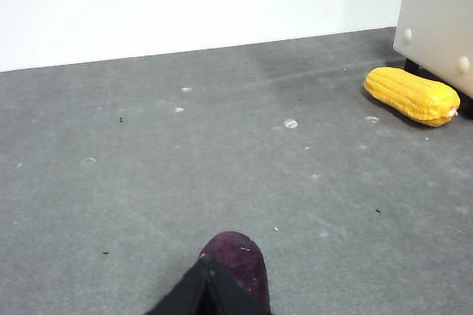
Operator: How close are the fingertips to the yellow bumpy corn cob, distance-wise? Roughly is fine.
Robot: 37 cm
